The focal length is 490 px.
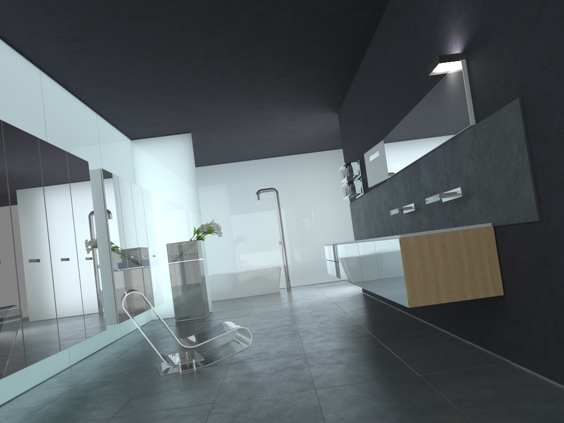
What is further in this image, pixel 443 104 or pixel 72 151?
pixel 72 151

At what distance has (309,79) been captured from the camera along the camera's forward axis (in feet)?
26.1

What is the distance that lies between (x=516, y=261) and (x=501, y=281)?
0.99ft

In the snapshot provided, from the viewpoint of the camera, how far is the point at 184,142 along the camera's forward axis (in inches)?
403

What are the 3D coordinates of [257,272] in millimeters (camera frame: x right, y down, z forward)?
(-640, 1325, 12743)

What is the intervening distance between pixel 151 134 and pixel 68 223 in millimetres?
4867

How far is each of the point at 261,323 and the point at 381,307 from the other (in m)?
1.90

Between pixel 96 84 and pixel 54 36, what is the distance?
5.08 feet

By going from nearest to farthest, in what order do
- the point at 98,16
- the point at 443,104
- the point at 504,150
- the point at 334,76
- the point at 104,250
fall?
1. the point at 504,150
2. the point at 443,104
3. the point at 98,16
4. the point at 104,250
5. the point at 334,76

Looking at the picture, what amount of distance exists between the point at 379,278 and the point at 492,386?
5.07 feet

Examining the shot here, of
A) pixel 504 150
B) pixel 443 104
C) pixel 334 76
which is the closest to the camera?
pixel 504 150

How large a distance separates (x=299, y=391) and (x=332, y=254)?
176 inches

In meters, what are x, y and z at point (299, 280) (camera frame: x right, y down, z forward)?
(0.50, 1.65, 13.93)

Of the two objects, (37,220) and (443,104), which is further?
(37,220)

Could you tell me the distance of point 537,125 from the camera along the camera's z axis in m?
2.99

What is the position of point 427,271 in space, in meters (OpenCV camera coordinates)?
(1.10, 0.38, 3.72)

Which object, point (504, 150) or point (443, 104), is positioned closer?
point (504, 150)

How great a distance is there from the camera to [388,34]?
589cm

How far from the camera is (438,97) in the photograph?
4.45m

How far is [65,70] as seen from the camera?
640 centimetres

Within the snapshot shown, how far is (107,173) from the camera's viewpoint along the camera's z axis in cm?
717

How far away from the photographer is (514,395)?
10.0 feet

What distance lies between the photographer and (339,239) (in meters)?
14.0
